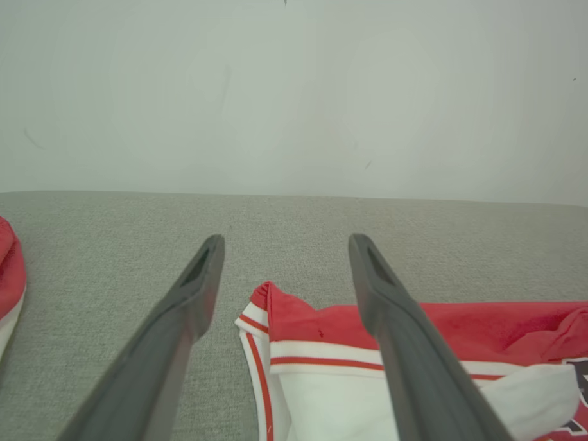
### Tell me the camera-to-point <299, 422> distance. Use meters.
Close to 0.152 meters.

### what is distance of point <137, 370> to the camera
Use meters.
Its depth is about 0.060 meters.

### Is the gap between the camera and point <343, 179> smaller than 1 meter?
Yes.

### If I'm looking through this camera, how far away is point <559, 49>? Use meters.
About 0.530 meters from the camera.

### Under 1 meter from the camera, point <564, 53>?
Yes.

